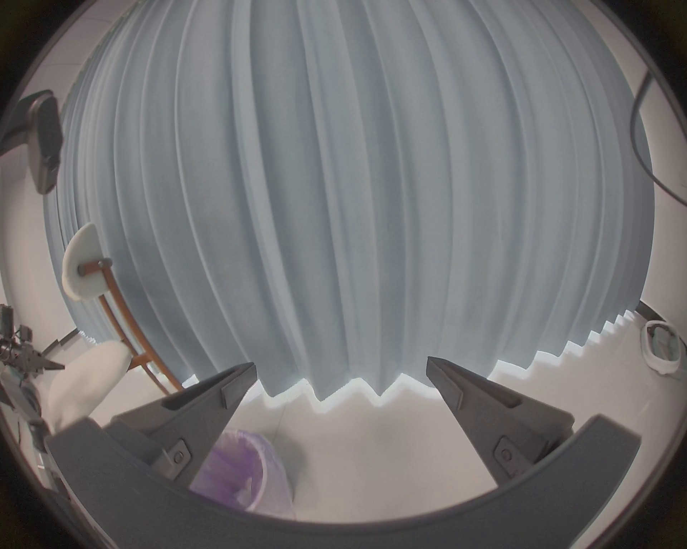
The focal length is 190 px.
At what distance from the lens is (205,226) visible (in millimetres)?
393

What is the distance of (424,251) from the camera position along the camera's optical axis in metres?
0.436

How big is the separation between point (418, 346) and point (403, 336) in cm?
7.0

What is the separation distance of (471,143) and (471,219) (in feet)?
0.572

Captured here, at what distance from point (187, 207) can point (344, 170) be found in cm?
38.8

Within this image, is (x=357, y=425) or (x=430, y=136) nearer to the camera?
(x=430, y=136)

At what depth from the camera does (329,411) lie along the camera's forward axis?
583 millimetres

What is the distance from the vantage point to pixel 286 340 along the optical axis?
2.008ft

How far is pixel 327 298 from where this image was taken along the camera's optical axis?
1.671 ft

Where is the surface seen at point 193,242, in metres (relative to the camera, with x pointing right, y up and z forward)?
(-0.458, 0.100, 0.467)

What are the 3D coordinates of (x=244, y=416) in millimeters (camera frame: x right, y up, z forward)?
(-383, -549, 557)

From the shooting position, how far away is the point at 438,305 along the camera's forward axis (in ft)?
1.538

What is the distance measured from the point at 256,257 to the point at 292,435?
60.0 centimetres

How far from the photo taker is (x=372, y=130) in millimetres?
312

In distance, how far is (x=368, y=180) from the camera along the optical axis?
1.122 feet

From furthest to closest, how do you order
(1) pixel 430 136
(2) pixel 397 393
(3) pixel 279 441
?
(2) pixel 397 393
(3) pixel 279 441
(1) pixel 430 136

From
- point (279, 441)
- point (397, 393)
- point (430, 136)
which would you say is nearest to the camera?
point (430, 136)

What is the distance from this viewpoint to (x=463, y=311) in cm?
42.8

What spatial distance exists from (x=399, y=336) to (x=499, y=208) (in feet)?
1.496

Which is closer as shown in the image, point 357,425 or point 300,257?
point 300,257

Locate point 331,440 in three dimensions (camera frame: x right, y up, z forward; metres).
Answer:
(-0.037, -0.536, 0.474)

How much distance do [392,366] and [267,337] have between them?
0.432 m
